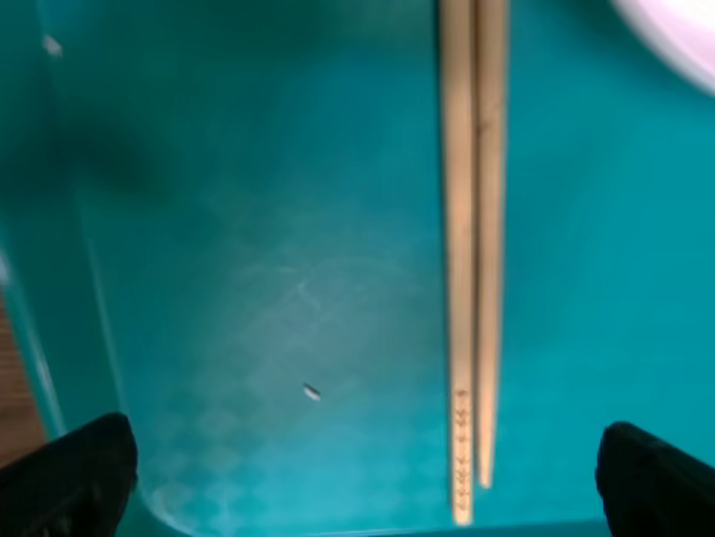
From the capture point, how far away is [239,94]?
11.7cm

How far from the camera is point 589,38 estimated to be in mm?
117

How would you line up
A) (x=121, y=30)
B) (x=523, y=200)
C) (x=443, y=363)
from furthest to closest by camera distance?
1. (x=443, y=363)
2. (x=523, y=200)
3. (x=121, y=30)

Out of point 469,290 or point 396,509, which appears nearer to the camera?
point 469,290

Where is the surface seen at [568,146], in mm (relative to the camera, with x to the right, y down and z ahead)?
(57, -33, 129)

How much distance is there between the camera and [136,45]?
11.0cm

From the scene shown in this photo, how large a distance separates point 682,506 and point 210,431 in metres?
0.14

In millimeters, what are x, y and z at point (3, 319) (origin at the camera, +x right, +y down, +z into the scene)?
(-104, 15, 143)

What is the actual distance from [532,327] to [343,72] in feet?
0.33

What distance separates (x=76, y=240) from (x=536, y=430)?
6.55 inches

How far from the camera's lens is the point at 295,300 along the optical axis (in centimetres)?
14.5

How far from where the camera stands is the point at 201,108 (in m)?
0.12

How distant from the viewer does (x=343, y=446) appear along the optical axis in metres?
0.18

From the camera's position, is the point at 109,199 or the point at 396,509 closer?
the point at 109,199

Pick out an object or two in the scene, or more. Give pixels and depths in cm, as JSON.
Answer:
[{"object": "chopsticks", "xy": [471, 255], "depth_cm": 14.0}]

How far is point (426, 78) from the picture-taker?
0.387 ft

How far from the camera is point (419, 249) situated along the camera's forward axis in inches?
5.53

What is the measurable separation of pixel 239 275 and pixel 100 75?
59 millimetres
